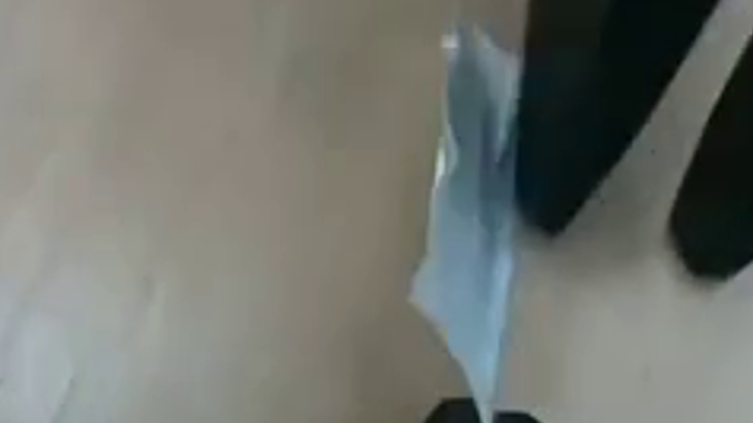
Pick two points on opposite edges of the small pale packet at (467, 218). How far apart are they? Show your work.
True span ≈ 3.8 cm
Endpoints: (454, 363), (485, 34)
Span in pixels = √((485 - 454)² + (363 - 34)²) = 330 px
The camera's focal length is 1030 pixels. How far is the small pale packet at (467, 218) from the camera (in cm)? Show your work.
Depth = focal length · true span / span in pixels = 1030 · 3.8 / 330 = 11.9 cm
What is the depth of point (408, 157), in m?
0.11
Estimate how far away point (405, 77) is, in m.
0.11
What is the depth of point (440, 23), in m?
0.12
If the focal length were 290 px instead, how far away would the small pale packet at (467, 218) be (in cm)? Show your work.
Depth = focal length · true span / span in pixels = 290 · 3.8 / 330 = 3.3 cm
